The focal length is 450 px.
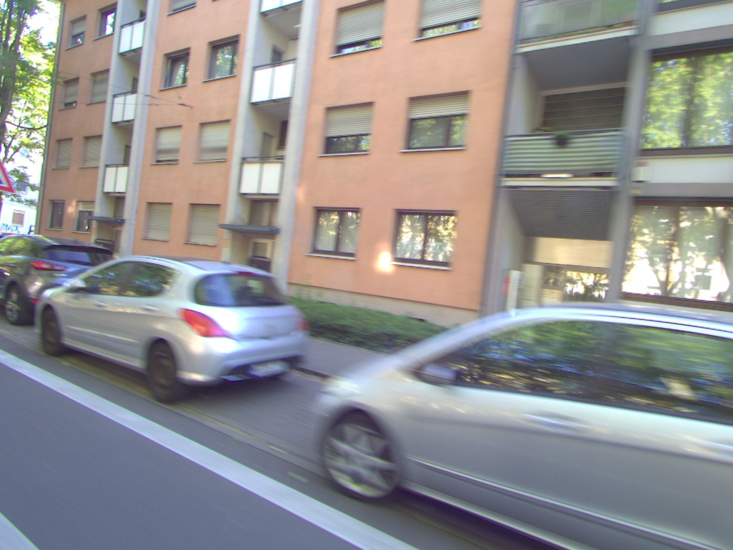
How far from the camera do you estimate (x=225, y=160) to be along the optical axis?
16059 millimetres

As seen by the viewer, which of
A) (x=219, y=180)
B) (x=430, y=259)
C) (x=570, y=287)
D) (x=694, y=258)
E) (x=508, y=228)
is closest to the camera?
(x=694, y=258)

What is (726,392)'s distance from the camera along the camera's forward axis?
3.24m

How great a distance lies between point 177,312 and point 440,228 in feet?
25.7

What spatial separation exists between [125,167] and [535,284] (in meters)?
17.0

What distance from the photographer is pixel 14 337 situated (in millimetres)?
7341

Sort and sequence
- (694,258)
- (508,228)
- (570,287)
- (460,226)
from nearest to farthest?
(694,258) → (508,228) → (460,226) → (570,287)

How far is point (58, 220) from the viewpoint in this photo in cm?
2401

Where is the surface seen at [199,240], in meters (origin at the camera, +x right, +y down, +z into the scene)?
(-6.04, -1.20, 16.88)

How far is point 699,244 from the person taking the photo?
8.42 m

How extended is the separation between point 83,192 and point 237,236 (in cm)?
1105

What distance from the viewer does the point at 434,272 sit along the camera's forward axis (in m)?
11.2

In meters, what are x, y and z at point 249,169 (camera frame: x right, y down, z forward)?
(-3.78, -3.28, 15.04)

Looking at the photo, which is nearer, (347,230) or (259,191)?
(347,230)

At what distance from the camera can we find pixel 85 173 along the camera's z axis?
2177 cm

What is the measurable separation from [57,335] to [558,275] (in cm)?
993

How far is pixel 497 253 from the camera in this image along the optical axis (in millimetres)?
10192

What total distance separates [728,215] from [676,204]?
844mm

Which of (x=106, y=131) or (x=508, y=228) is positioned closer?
(x=508, y=228)

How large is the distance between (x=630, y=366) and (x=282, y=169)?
40.8 ft

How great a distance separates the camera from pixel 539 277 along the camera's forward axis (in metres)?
11.1

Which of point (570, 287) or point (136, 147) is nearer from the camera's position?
point (570, 287)

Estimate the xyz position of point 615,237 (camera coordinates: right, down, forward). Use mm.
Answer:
(4999, -728, 8811)
